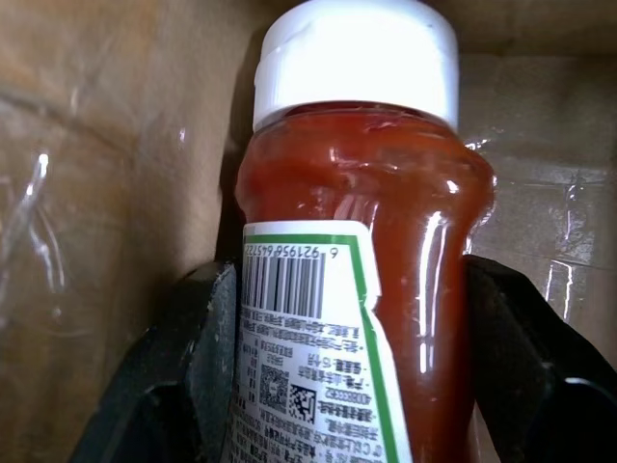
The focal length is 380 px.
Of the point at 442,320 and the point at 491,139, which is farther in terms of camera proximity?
the point at 491,139

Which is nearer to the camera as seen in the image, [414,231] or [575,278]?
[414,231]

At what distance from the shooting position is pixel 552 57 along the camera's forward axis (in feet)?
0.35

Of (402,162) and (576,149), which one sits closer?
(402,162)

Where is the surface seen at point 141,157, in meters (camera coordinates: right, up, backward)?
(-0.035, 0.016, -0.080)

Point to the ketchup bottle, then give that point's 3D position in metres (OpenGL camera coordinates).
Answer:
(357, 242), at (0.010, -0.002, -0.072)

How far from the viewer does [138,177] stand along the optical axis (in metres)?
0.08

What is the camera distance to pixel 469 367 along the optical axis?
0.259 ft

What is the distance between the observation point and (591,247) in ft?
0.35

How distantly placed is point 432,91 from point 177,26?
0.06m

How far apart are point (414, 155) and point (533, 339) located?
3.9 cm

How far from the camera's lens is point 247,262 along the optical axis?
0.08m

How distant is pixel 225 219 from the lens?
96mm

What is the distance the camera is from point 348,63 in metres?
0.08

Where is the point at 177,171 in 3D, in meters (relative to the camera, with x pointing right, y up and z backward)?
(-0.029, 0.014, -0.086)

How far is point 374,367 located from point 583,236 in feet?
0.26

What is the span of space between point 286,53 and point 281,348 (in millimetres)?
63

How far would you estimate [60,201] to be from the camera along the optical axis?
66 millimetres
